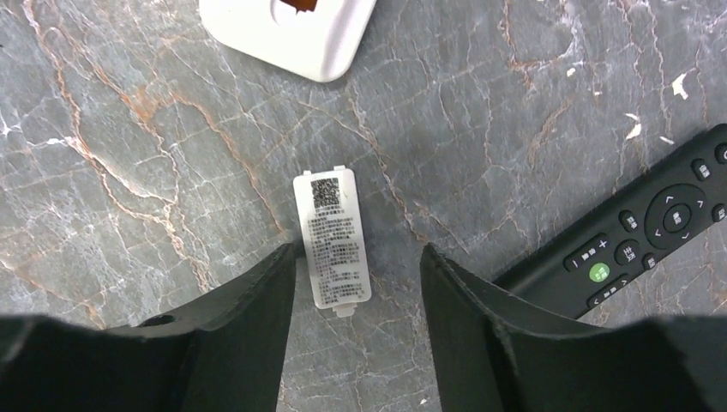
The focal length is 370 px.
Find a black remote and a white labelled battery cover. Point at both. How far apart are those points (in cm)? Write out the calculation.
Black remote: at (667, 206), depth ≈ 15.6 cm
White labelled battery cover: at (327, 196), depth ≈ 14.8 cm
Offset across the image ≈ 14.4 cm
Depth offset = 15.6 - 14.8 = 0.8 cm
Total distance = √(offset across the image² + depth offset²) = √(14.4² + 0.8²) = 14.4 cm
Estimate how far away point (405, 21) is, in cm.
13.4
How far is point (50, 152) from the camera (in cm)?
13.0
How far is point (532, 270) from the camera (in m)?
0.161
